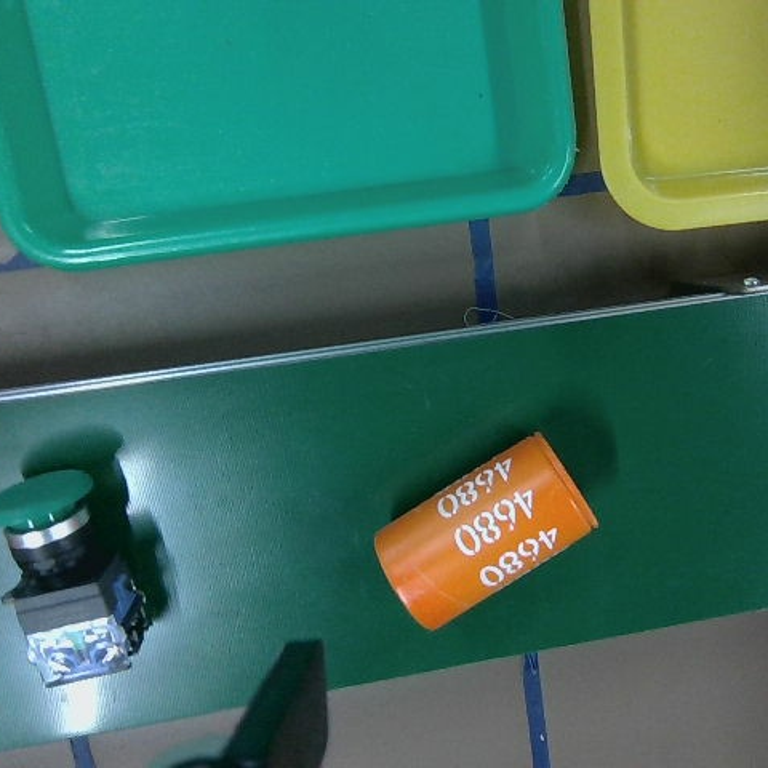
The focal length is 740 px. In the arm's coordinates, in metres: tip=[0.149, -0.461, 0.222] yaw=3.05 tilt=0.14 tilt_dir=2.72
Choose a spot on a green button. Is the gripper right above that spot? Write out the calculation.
Green button: at (42, 500)
Going straight down, the gripper lands at: (474, 476)
Gap right in the picture: about -0.162 m
Gap up in the picture: about 0.000 m
Picture right, in the arm's axes = (cos(yaw), sin(yaw)) = (cos(3.05), sin(3.05)) = (-0.996, 0.091)
Picture up, in the arm's axes = (-sin(yaw), cos(yaw)) = (-0.091, -0.996)
Move = gap right * picture right + gap up * picture up = -0.162 * (-0.996, 0.091) + 0.000 * (-0.091, -0.996) = (0.161, -0.015) m
New position = tip + move = (0.149, -0.461) + (0.161, -0.015) = (0.310, -0.476) m
Distance to move = sqrt(0.161^2 + (-0.015)^2) = 0.162 m
Lined up (within 0.02 m)? 0.162 >= 0.02, so no
